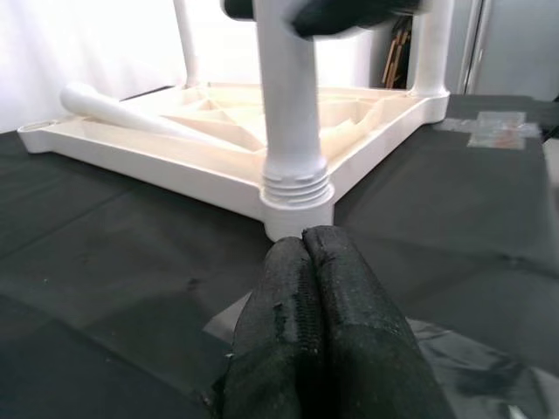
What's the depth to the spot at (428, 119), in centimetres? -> 48.3 centimetres
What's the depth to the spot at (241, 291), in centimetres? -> 22.2 centimetres
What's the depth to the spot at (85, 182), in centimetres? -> 40.6 centimetres
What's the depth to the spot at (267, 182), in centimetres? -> 24.0 centimetres
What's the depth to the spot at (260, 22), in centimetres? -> 19.1 centimetres
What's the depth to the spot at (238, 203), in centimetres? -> 28.8 centimetres
